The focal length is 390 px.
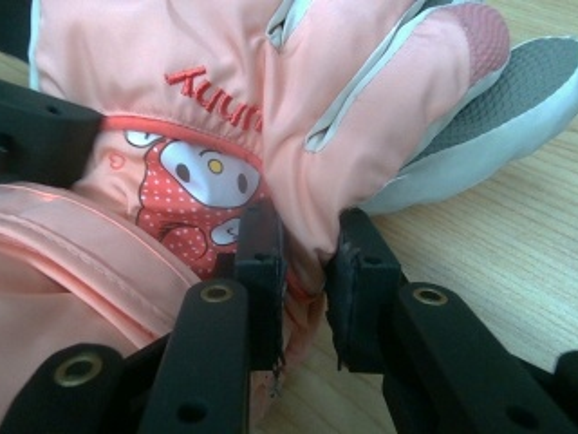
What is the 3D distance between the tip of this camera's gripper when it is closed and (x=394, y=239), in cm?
3.8

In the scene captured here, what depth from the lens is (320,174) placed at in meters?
0.090

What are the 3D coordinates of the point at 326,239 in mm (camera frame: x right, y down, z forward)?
(8, 5, 92)

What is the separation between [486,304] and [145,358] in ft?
0.334

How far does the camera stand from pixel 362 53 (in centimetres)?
8.4

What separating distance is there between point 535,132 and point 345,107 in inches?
1.59

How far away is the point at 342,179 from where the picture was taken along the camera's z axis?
8.9 centimetres

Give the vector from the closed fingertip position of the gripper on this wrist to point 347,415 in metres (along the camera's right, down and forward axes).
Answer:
(0.016, 0.050, 0.001)

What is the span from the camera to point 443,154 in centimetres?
9.0

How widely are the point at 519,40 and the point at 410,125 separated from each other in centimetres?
10.3

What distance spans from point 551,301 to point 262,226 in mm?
91

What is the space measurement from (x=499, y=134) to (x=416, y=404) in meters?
0.058

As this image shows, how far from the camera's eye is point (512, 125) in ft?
0.280

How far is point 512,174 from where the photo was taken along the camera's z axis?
0.442 feet

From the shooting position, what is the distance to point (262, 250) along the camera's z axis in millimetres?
77

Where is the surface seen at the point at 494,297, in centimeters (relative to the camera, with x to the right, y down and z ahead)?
(6.1, 2.4, 12.1)

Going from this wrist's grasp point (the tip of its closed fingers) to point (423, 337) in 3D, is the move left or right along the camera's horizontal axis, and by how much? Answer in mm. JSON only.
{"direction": "right", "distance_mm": 19}

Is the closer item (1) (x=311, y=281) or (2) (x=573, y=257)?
(1) (x=311, y=281)

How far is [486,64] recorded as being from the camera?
0.086 metres

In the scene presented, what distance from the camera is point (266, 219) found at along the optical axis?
0.091 m

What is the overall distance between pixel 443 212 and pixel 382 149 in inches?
2.24

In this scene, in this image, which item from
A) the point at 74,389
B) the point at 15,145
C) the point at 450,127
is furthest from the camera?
the point at 450,127

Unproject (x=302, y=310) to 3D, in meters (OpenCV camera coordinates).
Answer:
(0.003, 0.023, 0.098)

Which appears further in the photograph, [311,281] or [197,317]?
[311,281]

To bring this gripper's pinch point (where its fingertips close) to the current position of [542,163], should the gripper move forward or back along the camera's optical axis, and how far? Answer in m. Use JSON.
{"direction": "forward", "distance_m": 0.022}

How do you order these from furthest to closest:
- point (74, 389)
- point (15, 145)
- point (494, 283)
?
point (494, 283) → point (15, 145) → point (74, 389)

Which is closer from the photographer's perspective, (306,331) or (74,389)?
(74,389)
